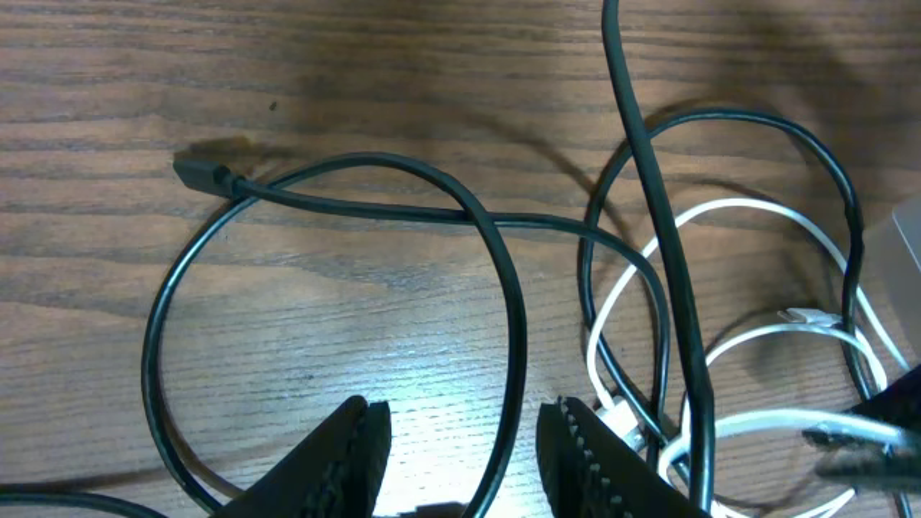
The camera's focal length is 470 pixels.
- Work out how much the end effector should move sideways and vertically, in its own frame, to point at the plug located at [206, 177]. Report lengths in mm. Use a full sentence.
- Aligning the claw with the plug located at [206, 177] in the gripper's own frame takes 87 mm to the left and 28 mm up.
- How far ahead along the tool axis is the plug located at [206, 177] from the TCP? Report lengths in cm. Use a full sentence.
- The forward offset of the plug located at [206, 177] from the gripper's fingertips along the gripper's pointing direction is 8.3 cm.
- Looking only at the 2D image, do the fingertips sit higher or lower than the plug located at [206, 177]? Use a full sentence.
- The fingertips are lower in the 2D image.
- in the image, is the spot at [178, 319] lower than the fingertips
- No.
